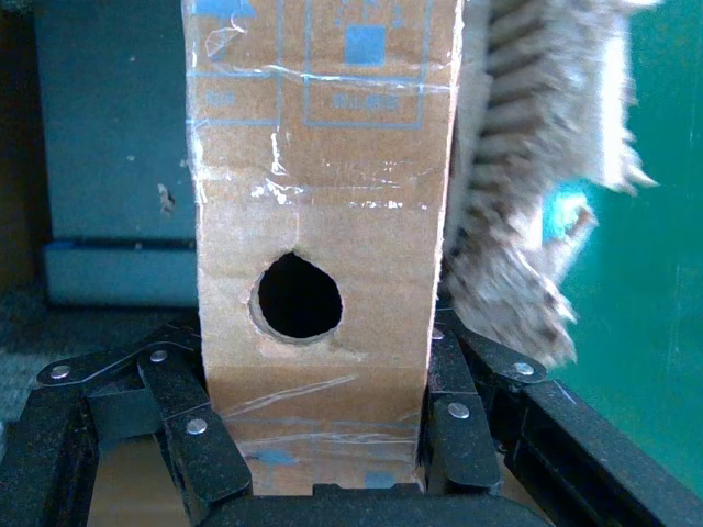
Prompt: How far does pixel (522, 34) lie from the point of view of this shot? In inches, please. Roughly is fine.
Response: approximately 4 in

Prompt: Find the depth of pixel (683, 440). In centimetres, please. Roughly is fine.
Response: approximately 38 cm

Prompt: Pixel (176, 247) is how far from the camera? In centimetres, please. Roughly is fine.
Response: approximately 23 cm

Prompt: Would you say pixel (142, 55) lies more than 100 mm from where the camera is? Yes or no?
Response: yes

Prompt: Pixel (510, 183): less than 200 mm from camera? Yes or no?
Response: yes

